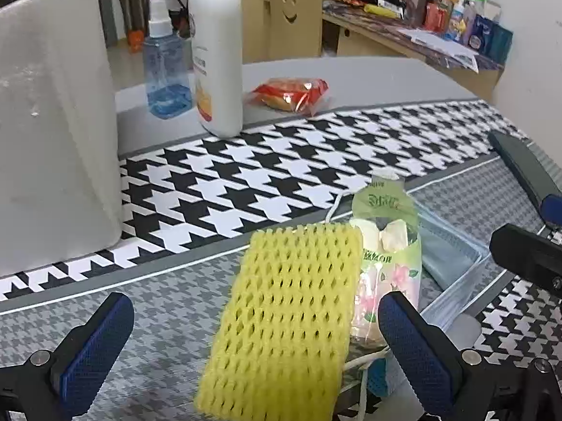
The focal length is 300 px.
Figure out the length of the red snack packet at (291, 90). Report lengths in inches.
2.9 in

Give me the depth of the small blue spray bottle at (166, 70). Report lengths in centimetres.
25.7 cm

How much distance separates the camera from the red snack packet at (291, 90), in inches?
11.3 in

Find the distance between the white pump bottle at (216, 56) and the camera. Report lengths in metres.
0.206 m

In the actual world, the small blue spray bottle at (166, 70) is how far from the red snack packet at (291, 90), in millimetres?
129 mm

